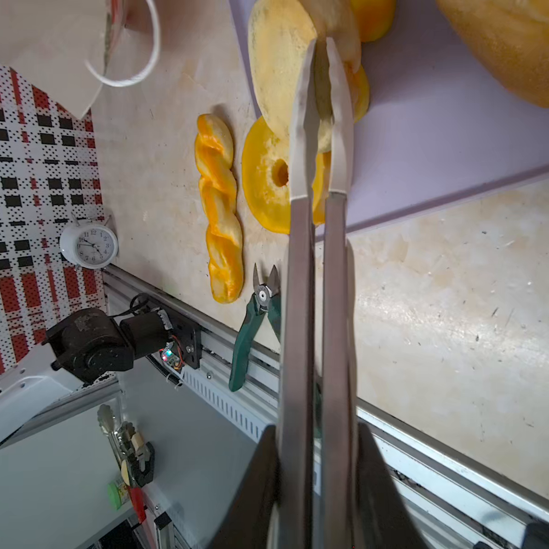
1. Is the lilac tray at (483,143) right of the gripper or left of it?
right
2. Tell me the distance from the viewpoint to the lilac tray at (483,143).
19.1 cm
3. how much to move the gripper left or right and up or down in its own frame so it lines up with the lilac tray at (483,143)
right 11.0 cm, up 6.7 cm
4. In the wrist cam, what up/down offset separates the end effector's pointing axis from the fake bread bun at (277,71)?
up 10.1 cm
